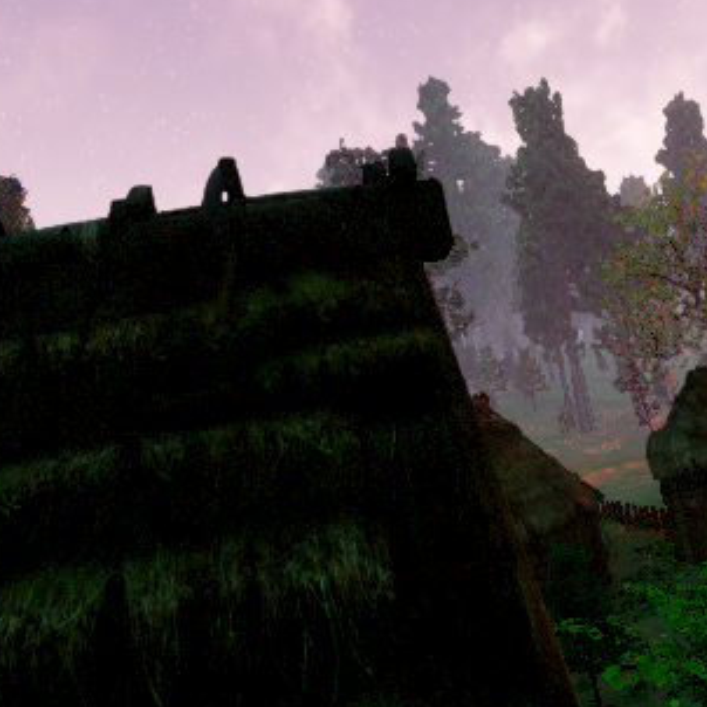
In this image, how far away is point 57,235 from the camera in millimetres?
5414

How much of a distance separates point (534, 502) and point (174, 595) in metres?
25.9

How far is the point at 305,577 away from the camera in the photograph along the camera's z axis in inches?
122

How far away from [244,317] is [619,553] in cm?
3099

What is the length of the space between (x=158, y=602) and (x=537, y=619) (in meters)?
1.47

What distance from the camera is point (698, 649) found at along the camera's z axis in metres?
5.22

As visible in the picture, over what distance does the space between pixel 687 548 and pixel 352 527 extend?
27206 mm

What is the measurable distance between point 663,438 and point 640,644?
8303 mm

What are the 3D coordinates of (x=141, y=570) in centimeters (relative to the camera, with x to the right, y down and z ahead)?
(-85, 85, 323)

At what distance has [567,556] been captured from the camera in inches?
692

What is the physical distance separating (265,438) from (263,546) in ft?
1.93

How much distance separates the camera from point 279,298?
182 inches

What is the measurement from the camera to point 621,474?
55.9 m

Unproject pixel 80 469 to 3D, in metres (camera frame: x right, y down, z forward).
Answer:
(-1.27, 0.51, 3.68)

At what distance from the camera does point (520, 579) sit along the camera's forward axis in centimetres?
321

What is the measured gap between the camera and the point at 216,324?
4.48m

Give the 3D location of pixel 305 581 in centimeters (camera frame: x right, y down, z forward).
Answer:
(-18, 86, 308)

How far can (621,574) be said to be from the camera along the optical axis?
1189 inches
